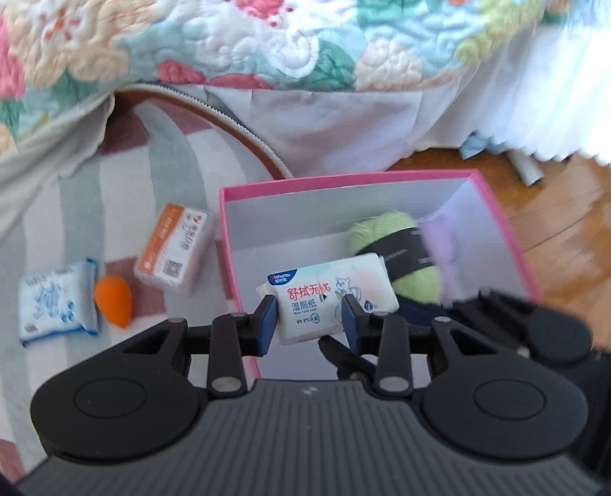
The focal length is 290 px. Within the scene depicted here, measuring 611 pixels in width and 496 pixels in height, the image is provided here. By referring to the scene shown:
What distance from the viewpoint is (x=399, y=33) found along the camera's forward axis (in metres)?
0.183

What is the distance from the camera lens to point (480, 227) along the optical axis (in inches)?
11.75

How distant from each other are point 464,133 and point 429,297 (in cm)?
30.8

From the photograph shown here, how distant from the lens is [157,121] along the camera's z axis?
0.288 meters

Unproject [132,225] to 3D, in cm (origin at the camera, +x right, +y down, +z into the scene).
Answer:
(-20.1, -1.1, 28.3)

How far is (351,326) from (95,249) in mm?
302

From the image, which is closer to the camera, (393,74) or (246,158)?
(393,74)

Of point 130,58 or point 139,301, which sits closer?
point 130,58

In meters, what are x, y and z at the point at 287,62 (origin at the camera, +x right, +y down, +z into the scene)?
(-0.017, -0.138, 0.197)

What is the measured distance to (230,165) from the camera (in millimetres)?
302

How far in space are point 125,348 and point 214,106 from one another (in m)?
0.228

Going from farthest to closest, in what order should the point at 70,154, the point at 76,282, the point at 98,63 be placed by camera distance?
1. the point at 70,154
2. the point at 76,282
3. the point at 98,63

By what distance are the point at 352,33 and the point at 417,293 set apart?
0.234 m

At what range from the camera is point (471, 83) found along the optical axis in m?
0.313

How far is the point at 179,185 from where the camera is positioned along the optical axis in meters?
0.305

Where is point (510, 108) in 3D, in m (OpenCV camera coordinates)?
(0.318, -0.199, 0.330)

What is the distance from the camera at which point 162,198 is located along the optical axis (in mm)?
299

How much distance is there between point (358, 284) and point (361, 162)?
0.199 meters

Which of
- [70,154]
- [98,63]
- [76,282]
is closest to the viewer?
[98,63]

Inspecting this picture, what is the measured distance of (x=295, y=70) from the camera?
8.01 inches

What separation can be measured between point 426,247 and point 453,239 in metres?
0.097

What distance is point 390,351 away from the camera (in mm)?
75
